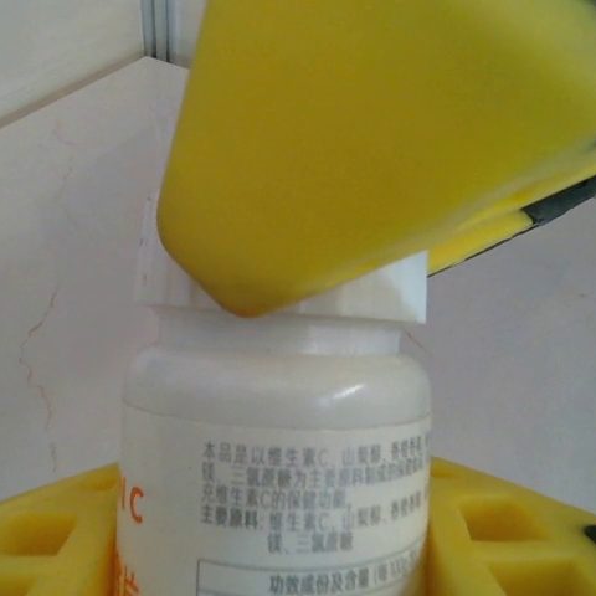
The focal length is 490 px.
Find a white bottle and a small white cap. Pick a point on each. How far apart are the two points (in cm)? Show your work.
White bottle: at (276, 456), depth ≈ 5.4 cm
Small white cap: at (389, 294), depth ≈ 6.1 cm
Gap in the image plane ≈ 2.3 cm
Depth gap = 6.1 - 5.4 = 0.7 cm
Total distance = √(gap in the image plane² + depth gap²) = √(2.3² + 0.7²) = 2.4 cm
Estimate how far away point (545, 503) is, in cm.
6.7
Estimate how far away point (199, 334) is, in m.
0.061
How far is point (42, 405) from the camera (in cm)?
30.3
